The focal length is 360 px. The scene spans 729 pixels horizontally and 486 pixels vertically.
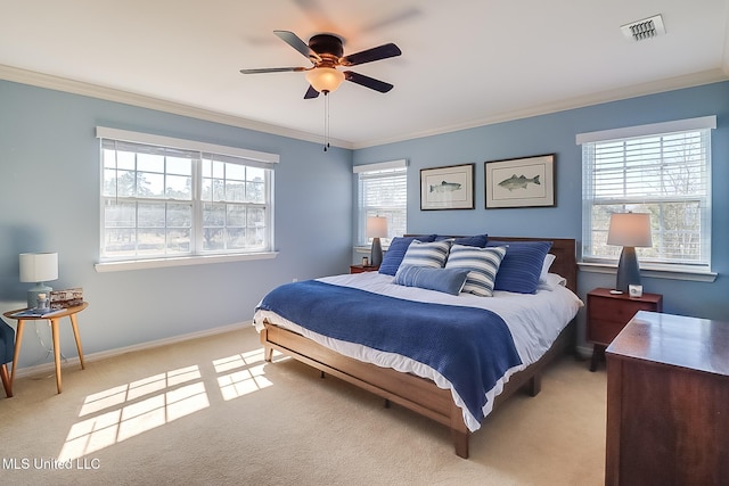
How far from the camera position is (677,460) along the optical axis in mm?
1295

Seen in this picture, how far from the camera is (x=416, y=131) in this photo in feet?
15.4

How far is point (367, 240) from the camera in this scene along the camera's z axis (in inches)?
218

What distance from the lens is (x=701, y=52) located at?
8.35ft

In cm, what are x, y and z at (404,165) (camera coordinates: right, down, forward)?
(55, -105, 490)

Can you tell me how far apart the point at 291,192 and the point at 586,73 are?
3392mm

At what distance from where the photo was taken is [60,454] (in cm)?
197

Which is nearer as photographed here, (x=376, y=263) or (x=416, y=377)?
(x=416, y=377)

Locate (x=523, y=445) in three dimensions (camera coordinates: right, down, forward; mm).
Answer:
(906, 1156, 2064)

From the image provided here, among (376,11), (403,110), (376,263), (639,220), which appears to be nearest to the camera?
(376,11)

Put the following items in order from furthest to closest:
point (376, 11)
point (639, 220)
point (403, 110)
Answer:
point (403, 110) → point (639, 220) → point (376, 11)

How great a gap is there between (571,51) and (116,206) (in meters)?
4.05

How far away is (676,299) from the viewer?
305 cm

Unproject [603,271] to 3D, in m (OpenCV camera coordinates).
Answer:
(2.23, 0.27, 3.39)

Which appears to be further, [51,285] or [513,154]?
[513,154]

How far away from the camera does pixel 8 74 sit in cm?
283

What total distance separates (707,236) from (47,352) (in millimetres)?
5584

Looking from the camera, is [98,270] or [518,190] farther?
[518,190]

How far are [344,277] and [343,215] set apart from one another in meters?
1.87

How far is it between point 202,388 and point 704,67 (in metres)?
4.57

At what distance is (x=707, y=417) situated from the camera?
1.24m

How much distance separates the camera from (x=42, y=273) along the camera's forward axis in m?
2.79

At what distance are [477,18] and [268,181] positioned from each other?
3156mm
